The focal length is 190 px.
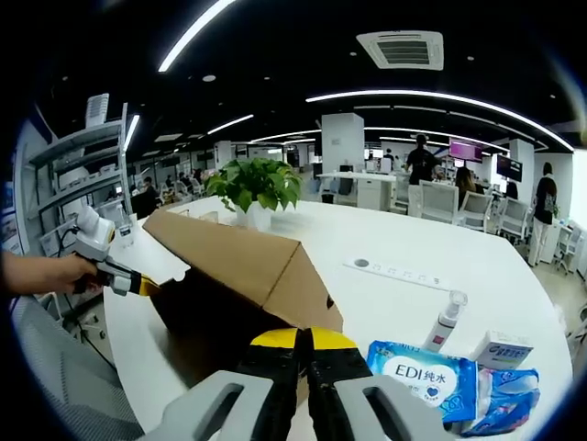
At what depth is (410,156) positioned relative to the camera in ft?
7.505

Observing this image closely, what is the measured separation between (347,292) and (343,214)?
0.606m

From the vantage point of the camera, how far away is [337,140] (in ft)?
17.088

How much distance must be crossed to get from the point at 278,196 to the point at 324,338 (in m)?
0.658

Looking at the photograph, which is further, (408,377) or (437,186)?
(437,186)

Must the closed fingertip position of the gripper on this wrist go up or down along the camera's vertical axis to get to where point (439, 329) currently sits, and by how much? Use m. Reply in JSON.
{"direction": "down", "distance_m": 0.070}

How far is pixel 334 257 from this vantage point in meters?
0.545

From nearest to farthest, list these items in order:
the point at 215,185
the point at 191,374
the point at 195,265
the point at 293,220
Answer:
the point at 195,265
the point at 191,374
the point at 215,185
the point at 293,220

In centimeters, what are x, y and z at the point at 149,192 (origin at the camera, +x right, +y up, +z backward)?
(-218.2, 62.7, -210.1)

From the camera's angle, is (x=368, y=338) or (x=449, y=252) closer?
(x=368, y=338)

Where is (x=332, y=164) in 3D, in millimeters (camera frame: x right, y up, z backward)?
(904, 2132, -5500)

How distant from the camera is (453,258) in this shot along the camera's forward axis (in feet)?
1.589

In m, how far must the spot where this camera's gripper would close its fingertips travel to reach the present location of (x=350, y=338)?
0.204

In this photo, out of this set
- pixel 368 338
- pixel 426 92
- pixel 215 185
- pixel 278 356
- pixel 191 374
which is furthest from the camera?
pixel 426 92

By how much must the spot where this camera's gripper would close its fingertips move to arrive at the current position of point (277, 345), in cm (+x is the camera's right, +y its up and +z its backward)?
(-2.3, 0.3, 4.5)

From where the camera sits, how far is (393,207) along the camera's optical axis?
300.3 cm

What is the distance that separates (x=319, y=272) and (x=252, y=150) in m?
6.256

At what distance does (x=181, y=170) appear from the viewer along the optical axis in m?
5.427

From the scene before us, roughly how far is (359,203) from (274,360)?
3302 millimetres

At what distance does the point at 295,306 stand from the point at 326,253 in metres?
0.474

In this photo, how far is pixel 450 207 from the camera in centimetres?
155.3

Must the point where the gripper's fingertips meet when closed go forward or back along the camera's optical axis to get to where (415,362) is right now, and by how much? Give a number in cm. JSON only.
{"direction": "forward", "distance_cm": 5.8}

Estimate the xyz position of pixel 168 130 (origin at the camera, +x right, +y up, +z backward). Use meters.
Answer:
(-4.013, 3.181, -4.138)

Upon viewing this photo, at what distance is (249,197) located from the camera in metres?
0.609

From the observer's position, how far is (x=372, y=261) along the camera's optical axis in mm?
512

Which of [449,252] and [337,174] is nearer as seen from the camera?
[449,252]

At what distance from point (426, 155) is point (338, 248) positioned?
8.053 feet
